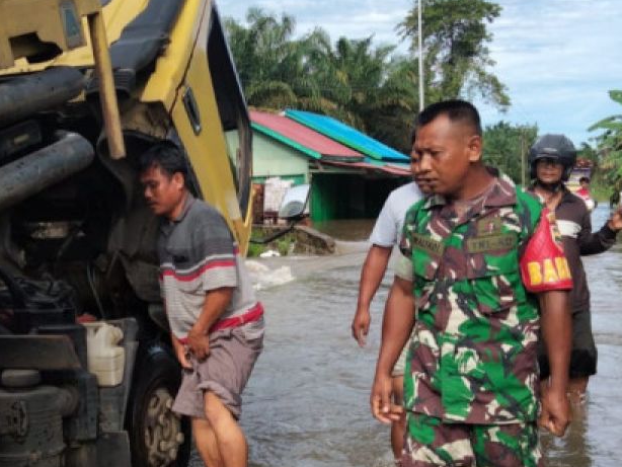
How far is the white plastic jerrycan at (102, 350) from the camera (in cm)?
409.0
